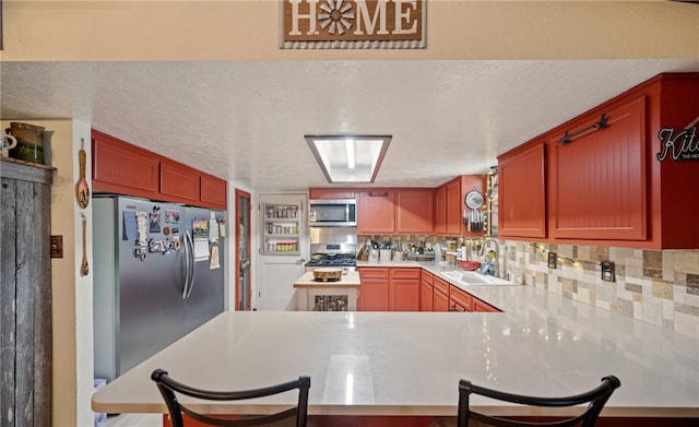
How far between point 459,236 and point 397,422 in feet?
9.42

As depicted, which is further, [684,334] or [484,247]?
[484,247]

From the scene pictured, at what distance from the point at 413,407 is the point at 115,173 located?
7.26 ft

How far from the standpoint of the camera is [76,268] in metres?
1.65

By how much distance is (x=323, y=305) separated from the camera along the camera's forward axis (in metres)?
3.21

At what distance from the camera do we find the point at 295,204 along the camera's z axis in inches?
206

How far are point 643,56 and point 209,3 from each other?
5.15 ft

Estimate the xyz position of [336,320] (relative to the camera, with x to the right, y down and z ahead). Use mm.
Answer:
(-70, 595, 1701)

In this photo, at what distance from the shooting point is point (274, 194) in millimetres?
5242

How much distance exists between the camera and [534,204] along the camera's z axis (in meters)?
2.07

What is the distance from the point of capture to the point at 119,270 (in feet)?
6.64

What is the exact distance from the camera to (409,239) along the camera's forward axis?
5.02 metres

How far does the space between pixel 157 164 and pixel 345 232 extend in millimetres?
3043

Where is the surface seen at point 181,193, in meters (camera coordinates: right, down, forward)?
(-1.56, -0.18, 2.85)

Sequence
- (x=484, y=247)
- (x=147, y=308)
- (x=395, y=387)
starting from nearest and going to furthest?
(x=395, y=387) < (x=147, y=308) < (x=484, y=247)

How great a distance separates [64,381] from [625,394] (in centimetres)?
249

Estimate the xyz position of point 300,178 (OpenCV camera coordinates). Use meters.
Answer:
(-0.61, -0.44, 3.83)

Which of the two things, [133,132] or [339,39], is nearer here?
[339,39]

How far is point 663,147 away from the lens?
4.01ft

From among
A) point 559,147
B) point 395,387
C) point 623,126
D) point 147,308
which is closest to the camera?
point 395,387

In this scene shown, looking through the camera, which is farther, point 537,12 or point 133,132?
point 133,132

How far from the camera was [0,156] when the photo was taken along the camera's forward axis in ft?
4.45

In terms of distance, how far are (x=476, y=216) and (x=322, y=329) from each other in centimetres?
255
